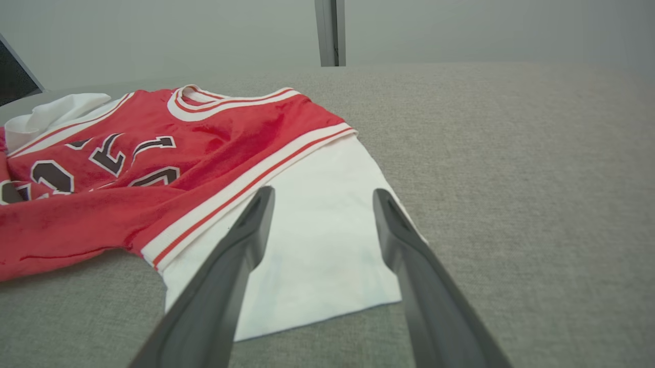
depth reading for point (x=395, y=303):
117mm
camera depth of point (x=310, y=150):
183mm
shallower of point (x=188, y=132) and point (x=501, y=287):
Point (x=501, y=287)
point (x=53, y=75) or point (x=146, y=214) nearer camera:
Point (x=146, y=214)
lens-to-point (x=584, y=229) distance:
133mm
